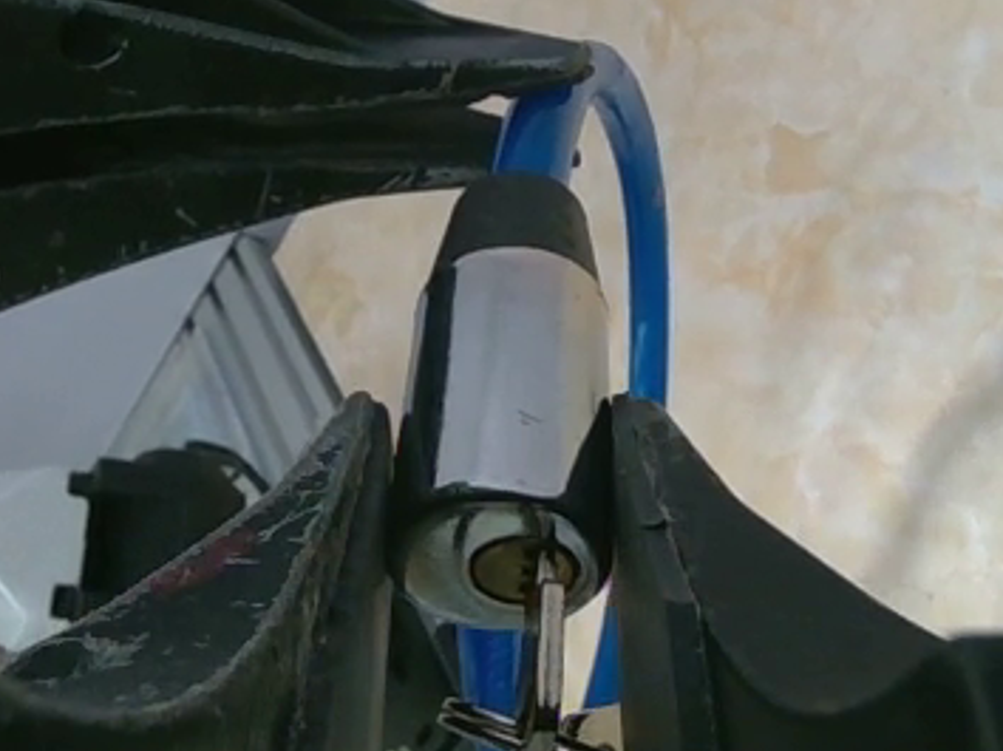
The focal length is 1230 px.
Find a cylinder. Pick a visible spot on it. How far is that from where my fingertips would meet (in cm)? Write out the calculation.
Where the fingertips would meet: at (517, 421), depth: about 14.9 cm
Cylinder: at (502, 497), depth: about 12.3 cm
Ahead = object depth - fingertip depth = 12.3 - 14.9 = -2.6 cm
Right of the fingertips: about -0.1 cm
Down from the fingertips: about 0.4 cm
Total distance = sqrt(ahead^2 + right^2 + down^2) = sqrt((-2.6)^2 + (-0.1)^2 + 0.4^2) = 2.6 cm
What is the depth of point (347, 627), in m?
0.094
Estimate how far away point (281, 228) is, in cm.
79.6
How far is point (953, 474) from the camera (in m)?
0.383
